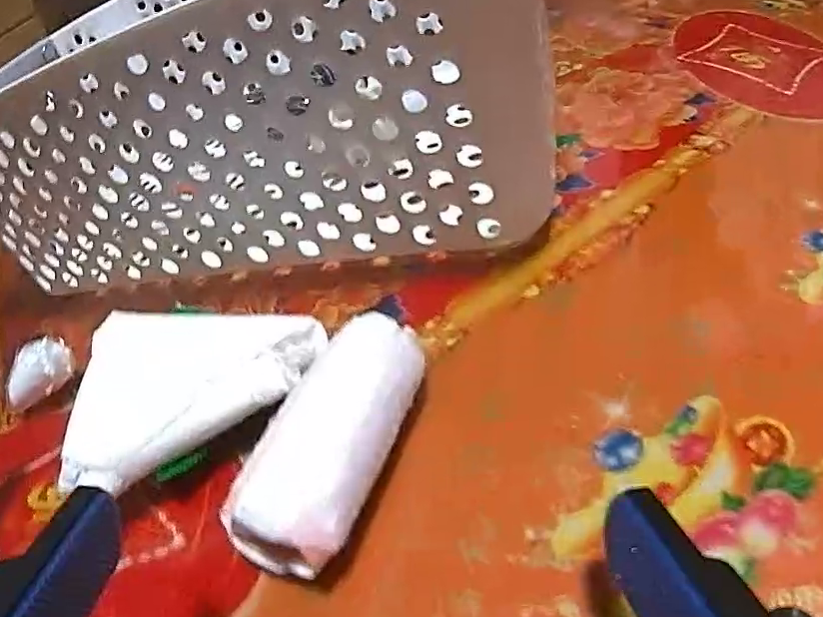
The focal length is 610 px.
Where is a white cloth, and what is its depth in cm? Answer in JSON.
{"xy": [295, 503], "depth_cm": 14.3}
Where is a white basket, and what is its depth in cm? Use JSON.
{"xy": [333, 89], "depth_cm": 17.4}
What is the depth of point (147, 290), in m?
0.290
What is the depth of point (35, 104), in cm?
19.5
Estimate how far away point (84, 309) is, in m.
0.301
